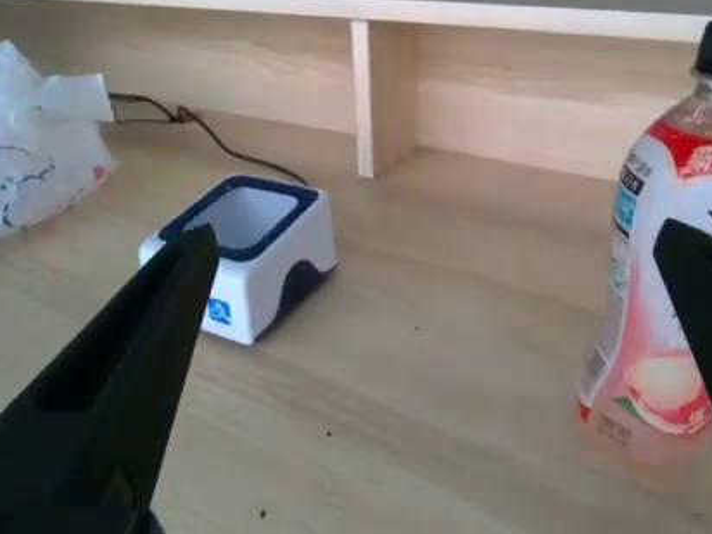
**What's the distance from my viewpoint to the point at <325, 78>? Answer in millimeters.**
Estimated at 685 mm.

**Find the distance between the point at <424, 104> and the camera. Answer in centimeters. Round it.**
Looks like 63 cm.

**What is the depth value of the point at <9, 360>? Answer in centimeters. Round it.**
40 cm.

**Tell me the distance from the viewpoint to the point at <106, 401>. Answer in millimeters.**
Approximately 79 mm.

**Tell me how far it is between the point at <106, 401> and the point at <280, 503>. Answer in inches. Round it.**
Around 9 in, point to point.

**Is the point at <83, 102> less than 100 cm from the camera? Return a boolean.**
True

